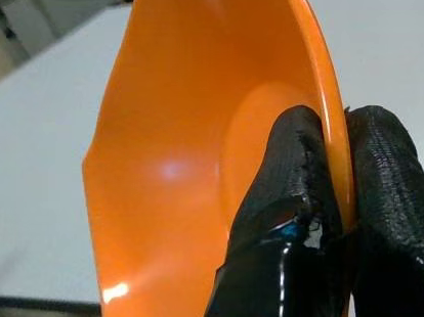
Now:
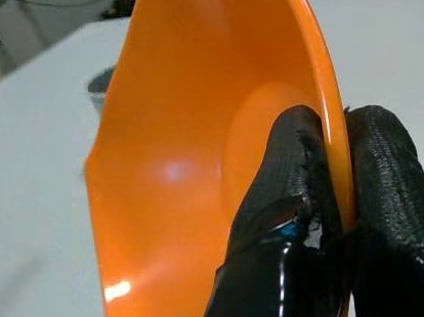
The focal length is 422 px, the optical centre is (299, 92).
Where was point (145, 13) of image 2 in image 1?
moved
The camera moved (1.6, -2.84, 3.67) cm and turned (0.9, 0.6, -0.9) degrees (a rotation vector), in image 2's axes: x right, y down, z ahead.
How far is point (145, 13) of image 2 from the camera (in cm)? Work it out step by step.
Same point in image 1: it moved, so can't triangulate
Depth by eye ≈ 16.4 cm
